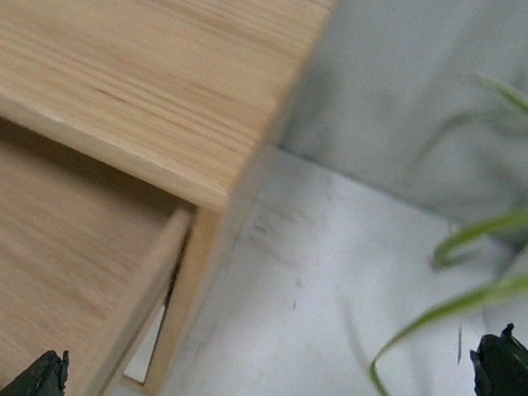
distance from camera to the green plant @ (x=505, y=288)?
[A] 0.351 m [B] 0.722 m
A
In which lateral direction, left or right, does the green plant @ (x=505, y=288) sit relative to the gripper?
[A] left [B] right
B
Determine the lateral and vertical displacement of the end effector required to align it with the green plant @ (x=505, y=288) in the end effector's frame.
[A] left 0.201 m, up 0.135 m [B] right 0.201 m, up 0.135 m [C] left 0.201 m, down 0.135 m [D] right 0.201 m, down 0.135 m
D
